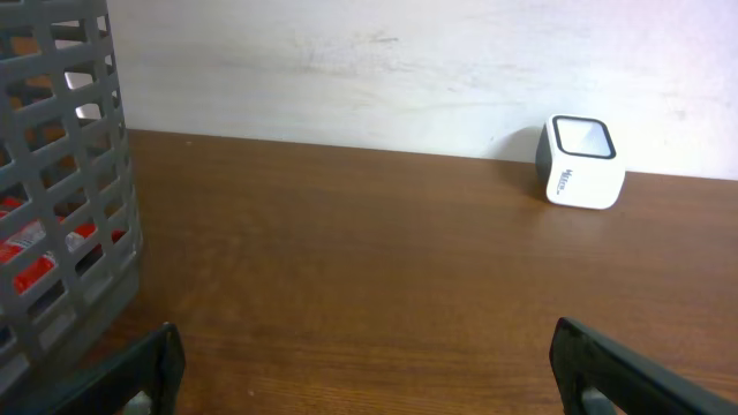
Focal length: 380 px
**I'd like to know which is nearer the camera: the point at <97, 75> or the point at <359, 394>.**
the point at <97, 75>

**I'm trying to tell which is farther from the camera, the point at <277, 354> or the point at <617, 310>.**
the point at <617, 310>

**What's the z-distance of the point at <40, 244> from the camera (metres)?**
0.193m

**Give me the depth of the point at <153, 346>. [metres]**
0.083m

